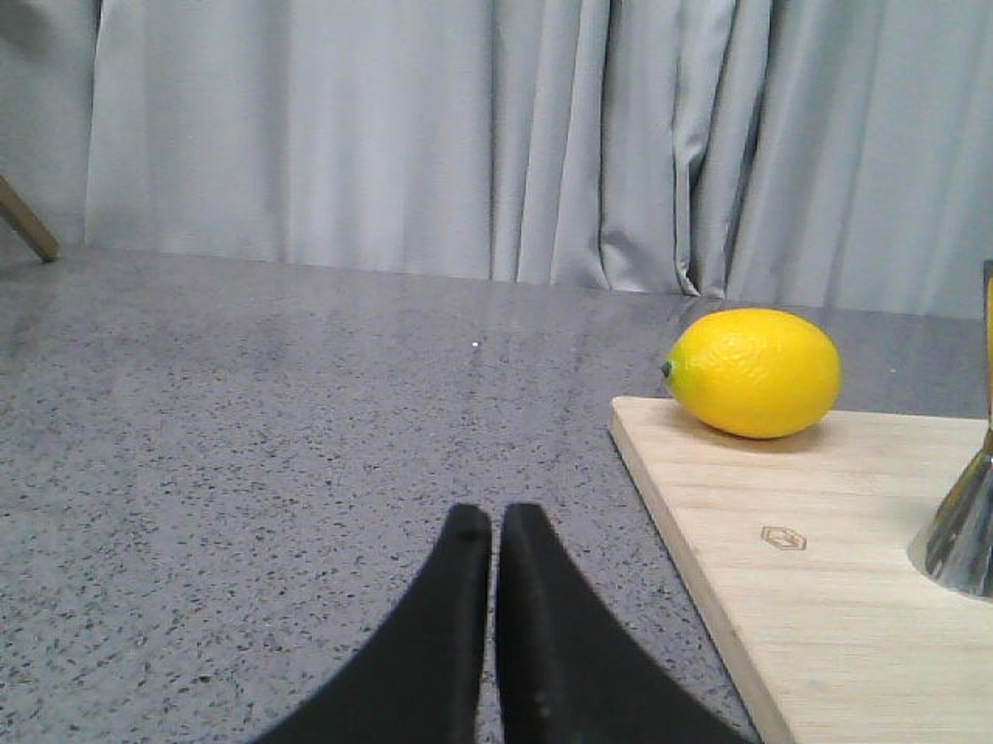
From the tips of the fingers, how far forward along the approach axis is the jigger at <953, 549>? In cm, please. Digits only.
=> 13.6
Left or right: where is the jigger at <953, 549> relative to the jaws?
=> right
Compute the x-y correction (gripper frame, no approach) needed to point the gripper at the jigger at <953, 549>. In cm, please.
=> 16.7 to the right, 9.7 down
